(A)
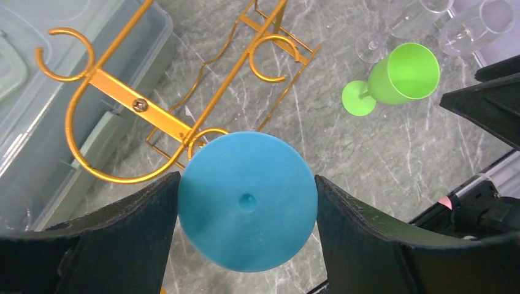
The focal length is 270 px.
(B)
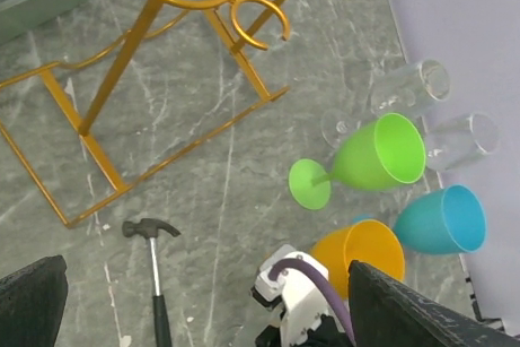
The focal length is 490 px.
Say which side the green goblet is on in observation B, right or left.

right

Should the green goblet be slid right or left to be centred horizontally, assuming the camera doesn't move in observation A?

left

